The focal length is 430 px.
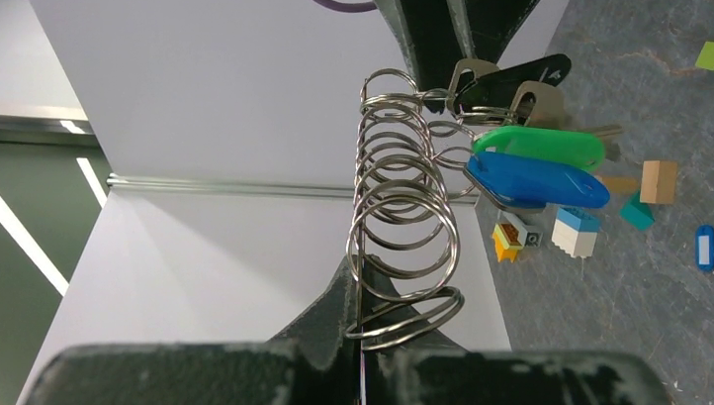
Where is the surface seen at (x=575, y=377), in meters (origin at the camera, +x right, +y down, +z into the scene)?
(0.016, 0.013, 0.031)

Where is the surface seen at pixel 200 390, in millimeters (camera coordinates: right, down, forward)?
(-12, 14, 32)

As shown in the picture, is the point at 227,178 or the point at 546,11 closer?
the point at 546,11

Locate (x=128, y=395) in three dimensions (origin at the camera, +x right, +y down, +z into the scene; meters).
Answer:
(-0.017, 0.014, 0.032)

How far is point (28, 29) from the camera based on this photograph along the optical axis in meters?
2.39

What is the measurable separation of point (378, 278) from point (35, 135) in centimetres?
259.1

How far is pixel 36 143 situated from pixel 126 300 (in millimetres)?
1723

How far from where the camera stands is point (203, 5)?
2.494 feet

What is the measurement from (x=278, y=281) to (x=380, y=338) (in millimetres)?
911

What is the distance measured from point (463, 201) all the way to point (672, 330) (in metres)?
0.69

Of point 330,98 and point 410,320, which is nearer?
point 410,320

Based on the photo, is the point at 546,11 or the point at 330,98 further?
the point at 330,98

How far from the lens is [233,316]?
90.1cm

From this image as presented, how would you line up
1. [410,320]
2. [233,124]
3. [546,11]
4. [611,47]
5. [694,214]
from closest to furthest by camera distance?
[410,320] → [694,214] → [611,47] → [546,11] → [233,124]

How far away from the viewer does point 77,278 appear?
92.7 centimetres

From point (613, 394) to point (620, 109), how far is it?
66.6 cm

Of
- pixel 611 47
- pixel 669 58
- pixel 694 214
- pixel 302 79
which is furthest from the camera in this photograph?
pixel 302 79

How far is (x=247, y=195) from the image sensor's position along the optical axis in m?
1.10

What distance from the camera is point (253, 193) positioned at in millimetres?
1102

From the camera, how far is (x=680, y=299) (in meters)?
0.47

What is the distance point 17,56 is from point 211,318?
2202mm

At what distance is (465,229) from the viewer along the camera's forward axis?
1097 millimetres

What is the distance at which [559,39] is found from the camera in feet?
2.46
